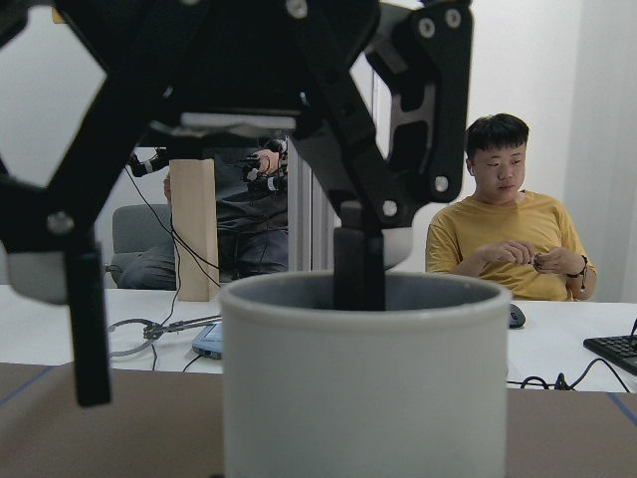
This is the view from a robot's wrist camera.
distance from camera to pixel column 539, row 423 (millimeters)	553
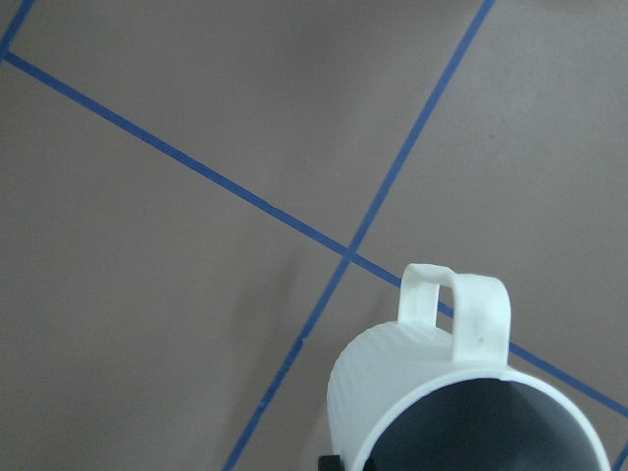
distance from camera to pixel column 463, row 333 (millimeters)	179
